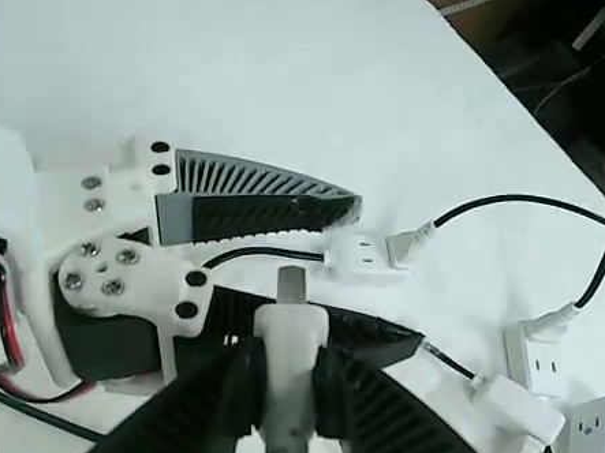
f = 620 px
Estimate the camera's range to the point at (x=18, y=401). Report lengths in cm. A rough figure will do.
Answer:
31 cm.
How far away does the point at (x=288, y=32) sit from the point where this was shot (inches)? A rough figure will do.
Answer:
20 in.
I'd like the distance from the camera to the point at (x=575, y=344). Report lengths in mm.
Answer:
432 mm.
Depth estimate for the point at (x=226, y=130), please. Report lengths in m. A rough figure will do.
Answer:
0.44 m.
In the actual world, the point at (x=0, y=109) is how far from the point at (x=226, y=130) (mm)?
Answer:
144 mm.
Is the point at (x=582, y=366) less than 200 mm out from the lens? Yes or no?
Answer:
No.
